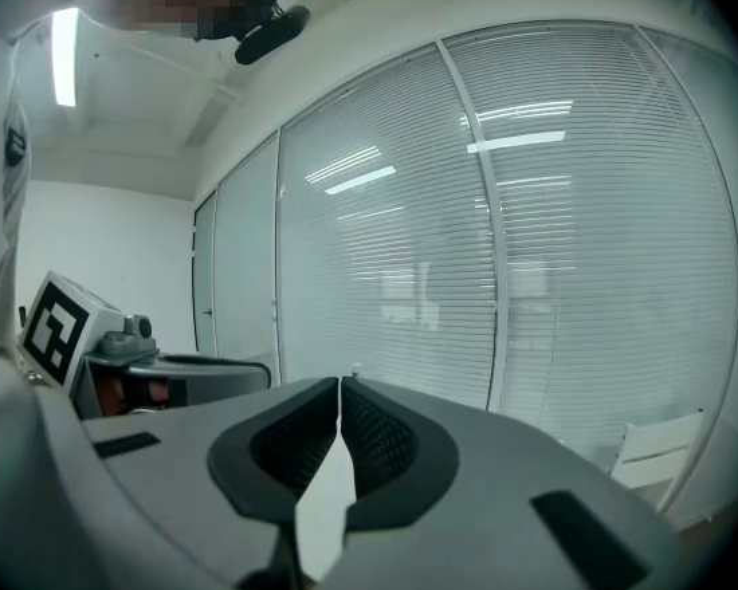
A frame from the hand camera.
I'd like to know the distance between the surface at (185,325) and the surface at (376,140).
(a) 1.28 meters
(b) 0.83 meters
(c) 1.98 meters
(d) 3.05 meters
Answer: d
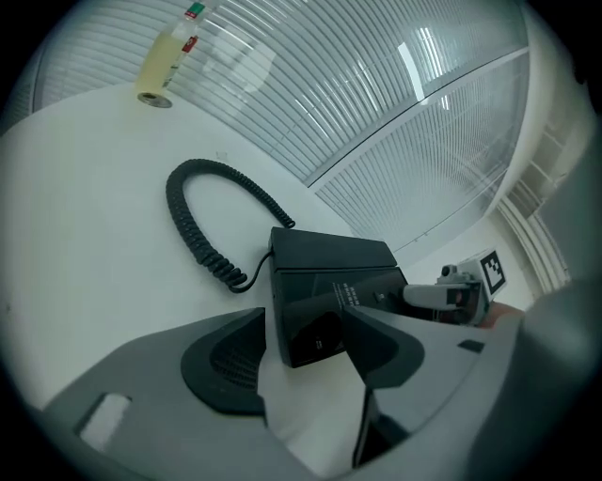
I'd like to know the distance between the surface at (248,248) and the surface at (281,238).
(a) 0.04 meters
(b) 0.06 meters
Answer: a
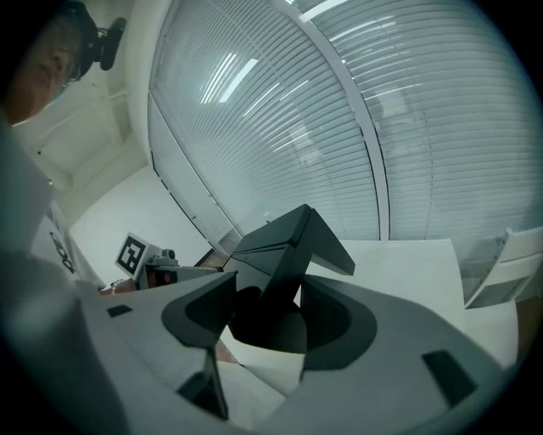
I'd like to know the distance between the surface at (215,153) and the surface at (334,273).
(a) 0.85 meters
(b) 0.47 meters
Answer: a
